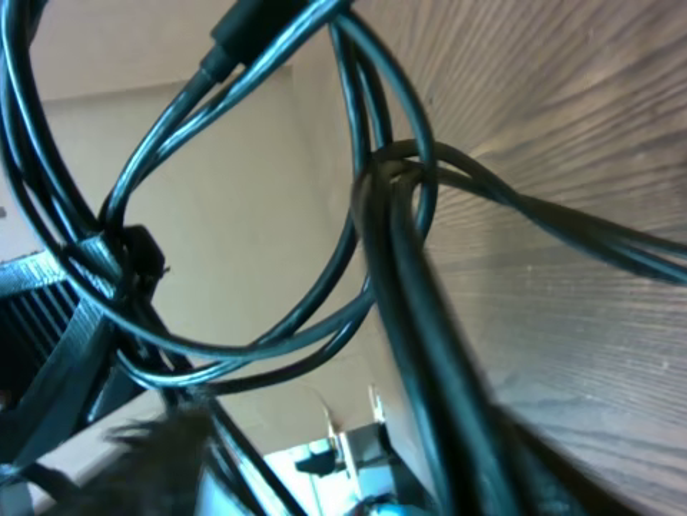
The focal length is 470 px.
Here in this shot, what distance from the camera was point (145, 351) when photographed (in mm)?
147

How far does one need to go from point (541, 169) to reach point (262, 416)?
0.82m

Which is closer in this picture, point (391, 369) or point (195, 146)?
point (391, 369)

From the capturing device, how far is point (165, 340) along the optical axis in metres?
0.14

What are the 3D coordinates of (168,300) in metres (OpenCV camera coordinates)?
(-0.348, 0.084, 0.931)

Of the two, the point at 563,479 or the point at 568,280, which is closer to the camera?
the point at 563,479

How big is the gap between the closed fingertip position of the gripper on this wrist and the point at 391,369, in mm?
705

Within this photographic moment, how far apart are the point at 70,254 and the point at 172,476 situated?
0.296ft

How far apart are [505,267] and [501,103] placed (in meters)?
0.11

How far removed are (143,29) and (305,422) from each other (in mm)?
765

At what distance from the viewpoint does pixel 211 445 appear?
0.09 m

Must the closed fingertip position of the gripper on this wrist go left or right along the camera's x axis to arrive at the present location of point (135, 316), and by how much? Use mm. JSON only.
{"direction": "left", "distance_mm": 62}

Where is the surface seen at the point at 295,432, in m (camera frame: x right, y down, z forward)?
(-0.096, 0.352, 0.945)

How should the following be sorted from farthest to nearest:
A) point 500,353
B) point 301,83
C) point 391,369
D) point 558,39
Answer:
point 301,83 > point 391,369 > point 500,353 > point 558,39

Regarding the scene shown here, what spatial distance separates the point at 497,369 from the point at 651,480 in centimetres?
14.8

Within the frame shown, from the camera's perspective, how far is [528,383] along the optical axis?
0.33m

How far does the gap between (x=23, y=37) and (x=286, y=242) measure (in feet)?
2.84

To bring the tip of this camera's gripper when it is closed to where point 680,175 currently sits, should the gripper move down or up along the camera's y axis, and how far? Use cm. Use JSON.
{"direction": "up", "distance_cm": 6.5}

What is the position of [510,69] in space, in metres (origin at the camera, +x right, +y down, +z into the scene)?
(0.092, -0.104, 0.254)

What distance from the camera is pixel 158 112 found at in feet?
3.10

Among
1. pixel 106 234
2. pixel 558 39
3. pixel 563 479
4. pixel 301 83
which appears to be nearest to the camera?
pixel 563 479

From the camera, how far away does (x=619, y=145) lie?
0.641 feet

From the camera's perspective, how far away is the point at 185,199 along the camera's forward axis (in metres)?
0.95

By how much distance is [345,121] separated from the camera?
2.069ft

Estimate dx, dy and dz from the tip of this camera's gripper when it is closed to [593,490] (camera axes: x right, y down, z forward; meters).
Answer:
(0.031, -0.004, -0.035)

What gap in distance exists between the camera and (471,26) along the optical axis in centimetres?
27.8

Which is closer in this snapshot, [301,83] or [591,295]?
[591,295]
